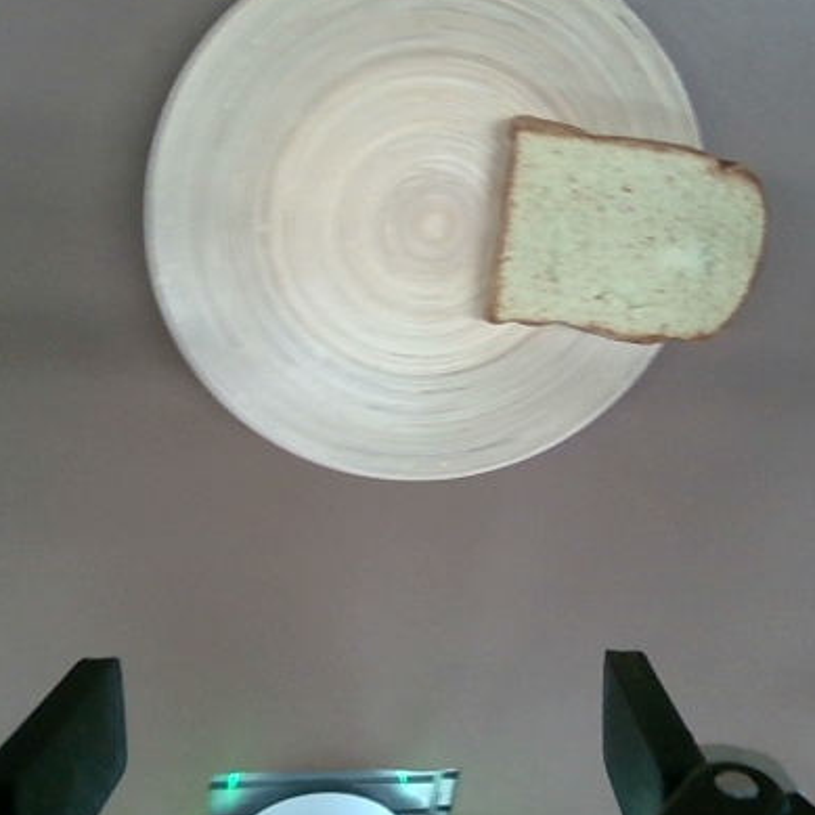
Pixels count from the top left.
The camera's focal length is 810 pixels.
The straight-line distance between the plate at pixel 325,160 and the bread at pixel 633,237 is 173 millimetres.
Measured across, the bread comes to 140 millimetres.
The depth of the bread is 442 millimetres.
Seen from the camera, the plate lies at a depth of 444 millimetres.
